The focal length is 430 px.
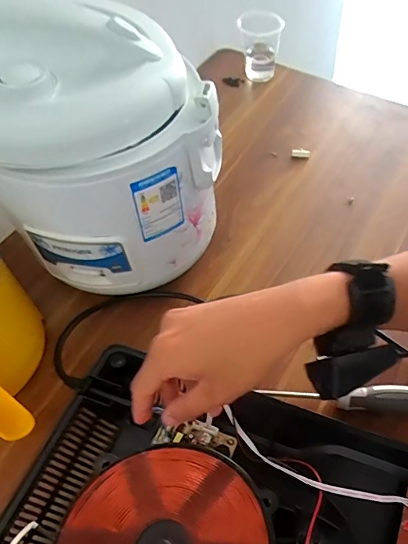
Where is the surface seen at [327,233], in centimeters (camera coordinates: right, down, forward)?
(16.6, -4.9, 56.1)

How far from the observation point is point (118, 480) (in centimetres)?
32.7

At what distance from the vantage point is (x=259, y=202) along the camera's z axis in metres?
0.596

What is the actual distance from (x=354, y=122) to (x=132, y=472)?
586 millimetres

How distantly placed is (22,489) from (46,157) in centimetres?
25.8

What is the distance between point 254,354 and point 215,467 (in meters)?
0.123

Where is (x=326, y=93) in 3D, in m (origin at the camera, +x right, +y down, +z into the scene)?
(0.207, -0.286, 0.734)

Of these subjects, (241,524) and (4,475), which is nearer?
(241,524)

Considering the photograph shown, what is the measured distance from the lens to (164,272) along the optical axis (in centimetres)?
46.2

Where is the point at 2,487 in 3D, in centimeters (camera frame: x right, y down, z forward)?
(-18.1, 19.9, 39.2)

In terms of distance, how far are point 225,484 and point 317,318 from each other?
0.161 metres

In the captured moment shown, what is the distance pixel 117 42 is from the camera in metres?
0.384

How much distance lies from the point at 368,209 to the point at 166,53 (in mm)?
322

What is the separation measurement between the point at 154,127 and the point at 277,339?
21.1 centimetres

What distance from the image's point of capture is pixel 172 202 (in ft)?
1.345

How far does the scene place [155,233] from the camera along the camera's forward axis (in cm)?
41.9

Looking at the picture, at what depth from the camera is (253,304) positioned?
26.6 cm

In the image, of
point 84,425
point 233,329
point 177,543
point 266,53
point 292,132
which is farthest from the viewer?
point 266,53

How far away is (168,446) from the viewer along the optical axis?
1.120 ft

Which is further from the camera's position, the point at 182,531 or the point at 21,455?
the point at 21,455

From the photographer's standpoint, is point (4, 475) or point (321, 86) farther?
point (321, 86)

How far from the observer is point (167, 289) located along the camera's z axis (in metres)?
0.490

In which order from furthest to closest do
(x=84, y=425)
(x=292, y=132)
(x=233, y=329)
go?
(x=292, y=132) > (x=84, y=425) > (x=233, y=329)
